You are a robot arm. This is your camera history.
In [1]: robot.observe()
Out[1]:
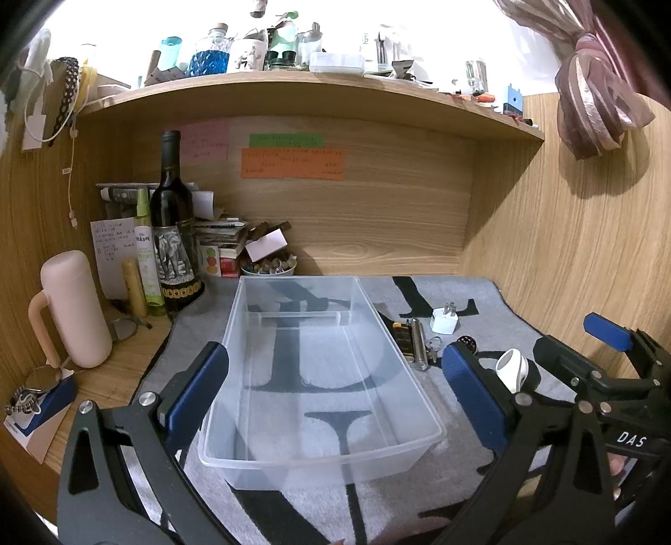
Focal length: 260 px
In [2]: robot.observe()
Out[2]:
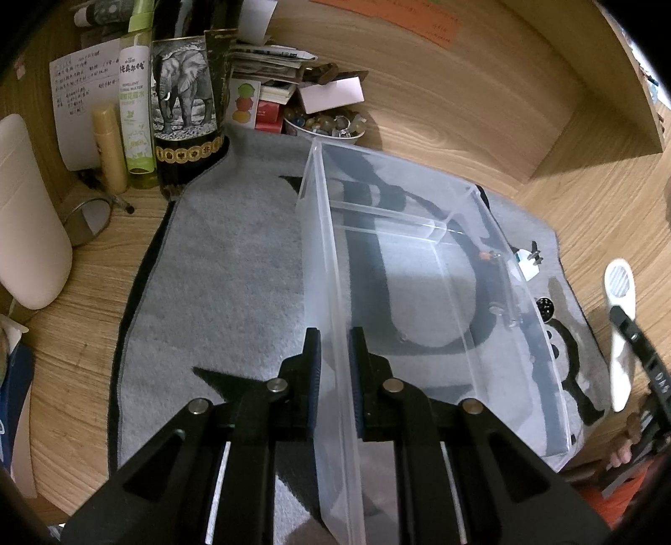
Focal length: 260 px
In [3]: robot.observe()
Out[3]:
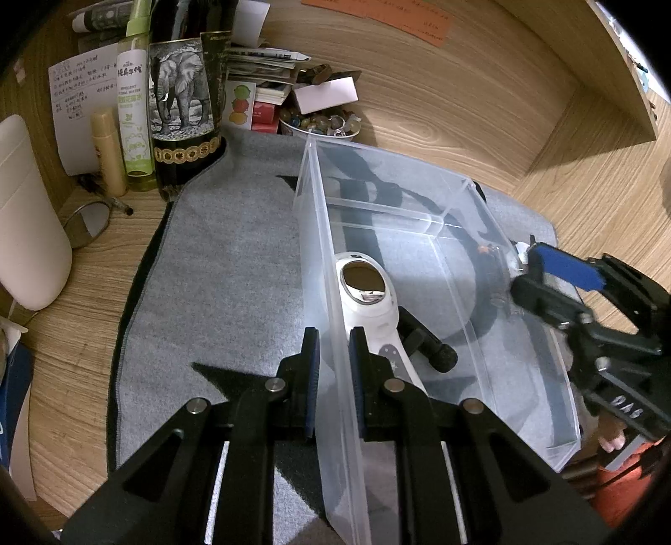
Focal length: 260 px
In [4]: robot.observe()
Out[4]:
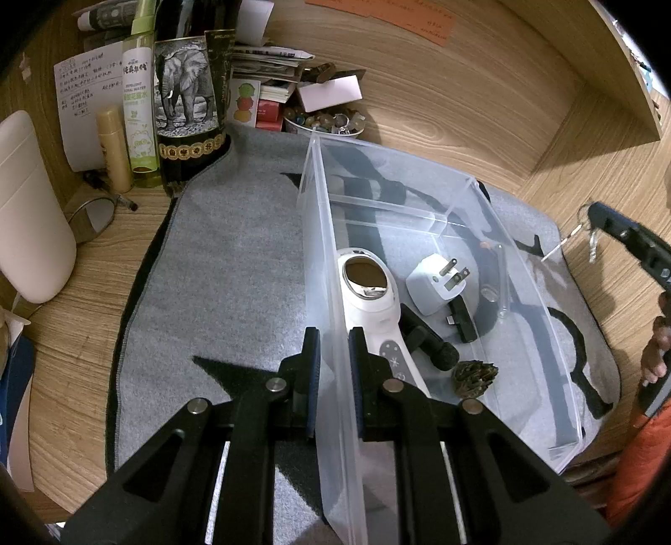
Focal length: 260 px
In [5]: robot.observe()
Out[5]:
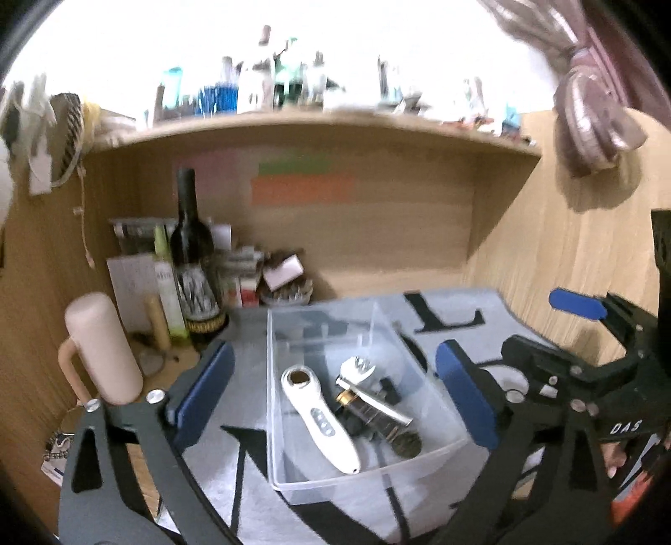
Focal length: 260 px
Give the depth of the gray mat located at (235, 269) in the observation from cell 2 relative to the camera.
Somewhere near 18.3 centimetres.
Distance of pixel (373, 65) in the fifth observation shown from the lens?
It's roughly 38.7 centimetres from the lens.
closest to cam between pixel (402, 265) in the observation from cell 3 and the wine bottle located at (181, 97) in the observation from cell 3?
The wine bottle located at (181, 97) in the observation from cell 3 is in front.
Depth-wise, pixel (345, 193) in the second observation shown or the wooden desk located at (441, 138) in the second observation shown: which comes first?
Pixel (345, 193) in the second observation shown sits closer.
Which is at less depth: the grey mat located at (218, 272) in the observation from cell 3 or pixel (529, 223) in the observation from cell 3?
The grey mat located at (218, 272) in the observation from cell 3 is the nearer one.
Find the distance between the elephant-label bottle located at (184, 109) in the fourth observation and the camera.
The elephant-label bottle located at (184, 109) in the fourth observation sits about 14.4 centimetres away.
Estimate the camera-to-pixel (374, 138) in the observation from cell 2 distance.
Maybe 37.3 centimetres.
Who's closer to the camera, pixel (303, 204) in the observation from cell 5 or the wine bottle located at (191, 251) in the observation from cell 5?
That would be the wine bottle located at (191, 251) in the observation from cell 5.
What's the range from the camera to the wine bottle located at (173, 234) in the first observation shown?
Close to 30.1 centimetres.
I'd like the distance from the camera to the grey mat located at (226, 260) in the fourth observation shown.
Estimated at 18.3 centimetres.
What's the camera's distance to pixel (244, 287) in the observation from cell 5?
Somewhere near 43.9 centimetres.
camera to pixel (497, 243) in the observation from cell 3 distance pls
That's 18.7 centimetres.
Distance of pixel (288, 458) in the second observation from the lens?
Depth: 11.9 centimetres.
